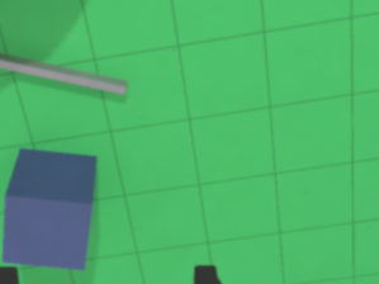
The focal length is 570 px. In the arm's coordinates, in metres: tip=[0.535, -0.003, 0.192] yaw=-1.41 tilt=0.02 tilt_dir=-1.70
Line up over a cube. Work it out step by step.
Cube: pixel (48, 209)
Spot straight below the gripper: (114, 98)
Gap right in the image ≈ -0.026 m
Gap up in the image ≈ -0.031 m
Image right, in the arm's axes = (cos(yaw), sin(yaw)) = (cos(-1.41), sin(-1.41)) = (0.160, -0.987)
Image up, in the arm's axes = (-sin(yaw), cos(yaw)) = (0.987, 0.160)
Move = gap right × image right + gap up × image up = -0.026 × (0.160, -0.987) + (-0.031) × (0.987, 0.160) = (-0.035, 0.021) m
Target = tip + move = (0.535, -0.003) + (-0.035, 0.021) = (0.500, 0.018) m
Distance to move = √((-0.035)² + 0.021²) = 0.041 m
Lined up already (within 0.02 m)? 0.041 ≥ 0.02, so no
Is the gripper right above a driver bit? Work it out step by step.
Driver bit: pixel (22, 65)
Spot straight below the gripper: (114, 98)
Gap right in the image ≈ -0.037 m
Gap up in the image ≈ 0.018 m
Image right, in the arm's axes = (cos(yaw), sin(yaw)) = (cos(-1.41), sin(-1.41)) = (0.160, -0.987)
Image up, in the arm's axes = (-sin(yaw), cos(yaw)) = (0.987, 0.160)
Move = gap right × image right + gap up × image up = -0.037 × (0.160, -0.987) + 0.018 × (0.987, 0.160) = (0.012, 0.039) m
Target = tip + move = (0.535, -0.003) + (0.012, 0.039) = (0.547, 0.036) m
Distance to move = √(0.012² + 0.039²) = 0.041 m
Lined up (within 0.02 m)? 0.041 ≥ 0.02, so no
